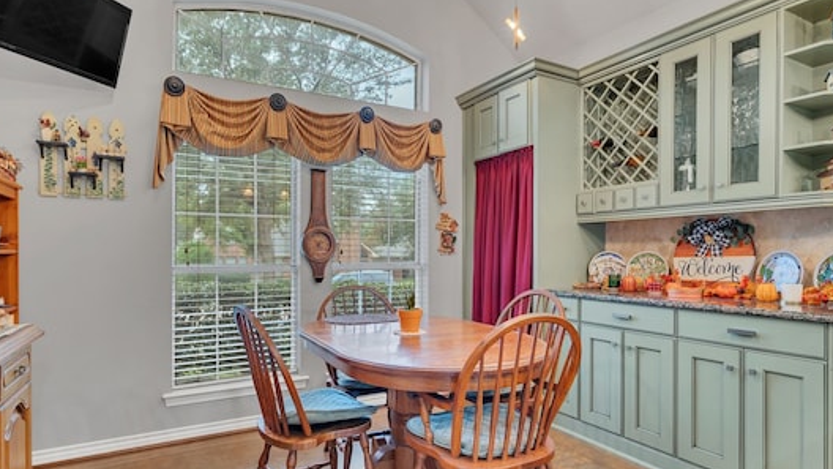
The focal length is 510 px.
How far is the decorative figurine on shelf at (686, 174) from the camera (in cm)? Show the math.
Opposite edges: (687, 157), (687, 191)
Real size ≈ 19.9 cm
Size in pixels = 191 − 157 = 34 px
Distance from the camera = focal length × real size / size in pixels = 510 × 19.9 / 34 = 298.5 cm
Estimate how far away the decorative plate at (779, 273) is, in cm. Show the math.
Opposite edges: (756, 272), (803, 272)
Real size ≈ 25.8 cm
Size in pixels = 803 − 756 = 47 px
Distance from the camera = focal length × real size / size in pixels = 510 × 25.8 / 47 = 280.0 cm
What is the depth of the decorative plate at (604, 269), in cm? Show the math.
Opposite edges: (587, 267), (626, 267)
Real size ≈ 28.4 cm
Size in pixels = 626 − 587 = 39 px
Distance from the camera = focal length × real size / size in pixels = 510 × 28.4 / 39 = 371.4 cm
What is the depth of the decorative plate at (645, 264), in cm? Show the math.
Opposite edges: (627, 266), (667, 262)
Real size ≈ 27.7 cm
Size in pixels = √((667 − 627)² + (266 − 262)²) = 40 px
Distance from the camera = focal length × real size / size in pixels = 510 × 27.7 / 40 = 353.2 cm
